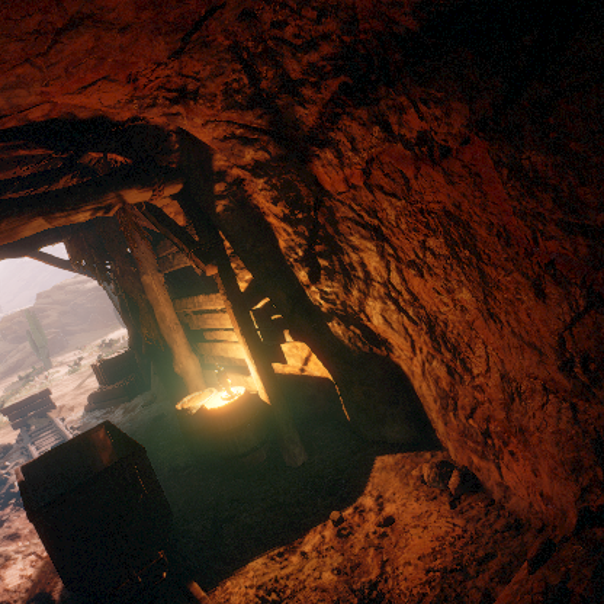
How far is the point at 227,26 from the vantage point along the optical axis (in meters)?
3.42

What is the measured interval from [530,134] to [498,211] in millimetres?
529

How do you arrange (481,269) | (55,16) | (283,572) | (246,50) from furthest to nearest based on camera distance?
1. (283,572)
2. (246,50)
3. (481,269)
4. (55,16)

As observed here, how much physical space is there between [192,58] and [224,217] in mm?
1911

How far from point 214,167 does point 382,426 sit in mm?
3563

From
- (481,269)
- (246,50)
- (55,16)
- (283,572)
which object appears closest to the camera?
(55,16)

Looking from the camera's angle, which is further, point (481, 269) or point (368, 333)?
point (368, 333)

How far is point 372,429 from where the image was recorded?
18.8 feet

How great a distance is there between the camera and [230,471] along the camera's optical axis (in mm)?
6003

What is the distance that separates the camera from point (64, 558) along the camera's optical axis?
148 inches

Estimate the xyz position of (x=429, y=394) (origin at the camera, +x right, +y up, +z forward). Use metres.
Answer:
(1.26, -0.92, 4.68)

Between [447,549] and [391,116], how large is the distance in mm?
3434

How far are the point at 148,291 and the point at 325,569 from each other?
17.2 feet

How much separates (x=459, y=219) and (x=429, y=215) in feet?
0.86

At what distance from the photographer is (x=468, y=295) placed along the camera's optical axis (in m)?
3.62

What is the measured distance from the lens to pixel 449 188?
3.28 m

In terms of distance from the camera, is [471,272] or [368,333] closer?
[471,272]

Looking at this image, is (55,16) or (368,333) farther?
(368,333)

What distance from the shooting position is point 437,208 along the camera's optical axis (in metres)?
3.44

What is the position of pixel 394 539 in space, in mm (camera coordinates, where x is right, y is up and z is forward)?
(813, -2103, 4131)

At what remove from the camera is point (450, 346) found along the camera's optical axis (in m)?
4.10

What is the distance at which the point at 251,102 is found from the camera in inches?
157

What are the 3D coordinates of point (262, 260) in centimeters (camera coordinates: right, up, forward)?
(-46, 48, 535)
